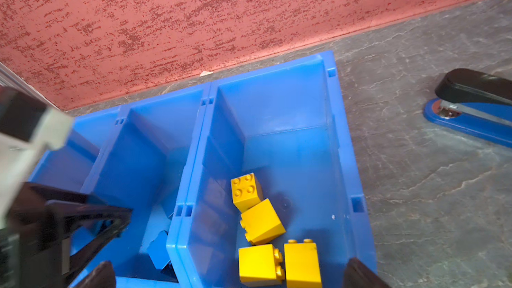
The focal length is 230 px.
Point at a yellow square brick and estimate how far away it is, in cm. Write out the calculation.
Location: (261, 222)
Edges: (246, 231), (277, 215)
Apparent size = sqrt((277 - 246)**2 + (231 - 215)**2) = 35 px
Real size ~ 3.9 cm
Distance = focal length * real size / apparent size = 230 * 3.9 / 35 = 25.6 cm
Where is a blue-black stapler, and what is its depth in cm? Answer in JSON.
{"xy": [489, 107], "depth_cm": 23.6}
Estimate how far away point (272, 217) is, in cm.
26.5
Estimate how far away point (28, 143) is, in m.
0.17
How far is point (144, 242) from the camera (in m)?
0.35
